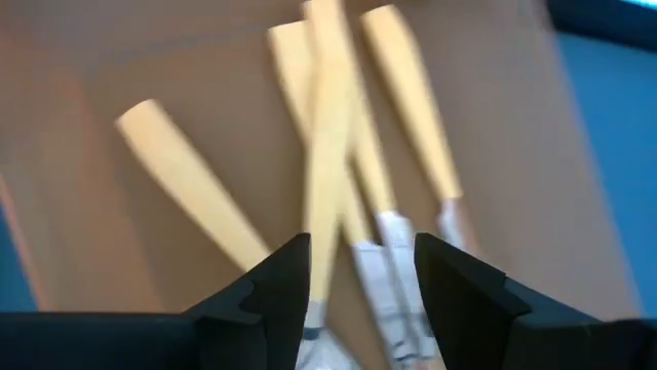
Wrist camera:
> What's the camera's distance to the point at [191, 156], in mm?
Around 144 mm.
> I'd like the distance from the camera to the point at [244, 47]. (Unit: mm)
Around 164 mm.
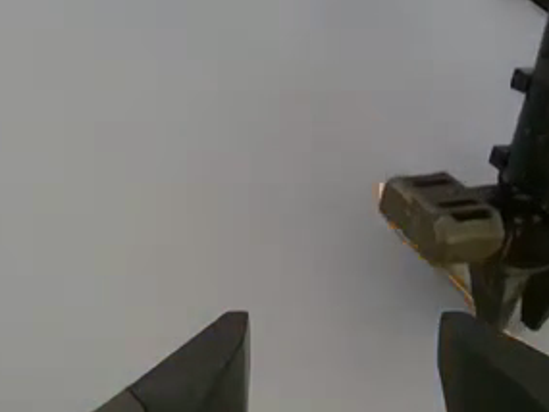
> What's the camera's distance to the point at [314, 391], in mm?
Around 309 mm.
> I'd like the distance from the camera to the point at [81, 139]. (Unit: mm)
Around 337 mm.
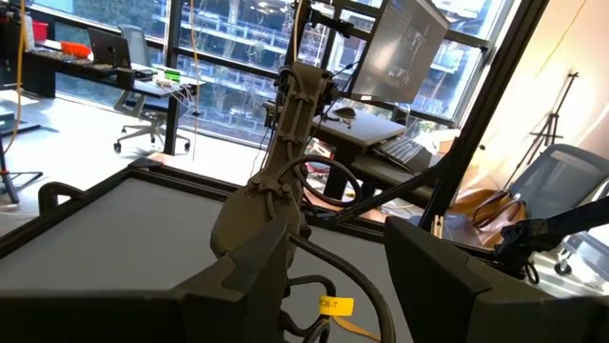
> What's the camera's distance to the point at [114, 309], in mm?
Around 35 mm.
> I'd like the distance from the camera to the point at [149, 70]. (Unit: mm)
Around 2181 mm.
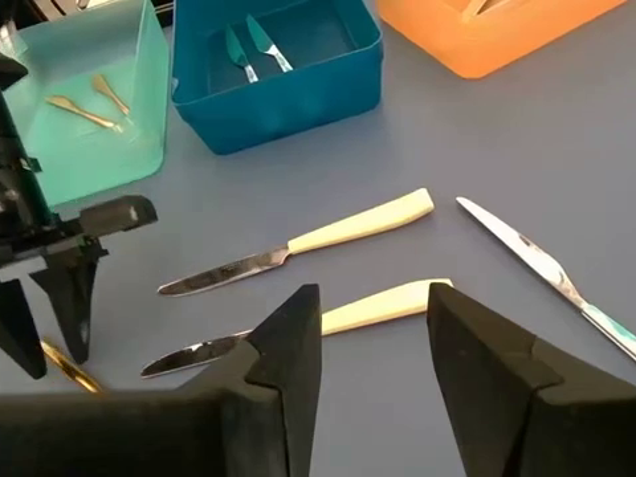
> What's the camera's distance to the point at [549, 362], in mm?
Around 66 mm.
> I'd like the distance from the camera to the point at [528, 90]. (Unit: mm)
Around 365 mm.
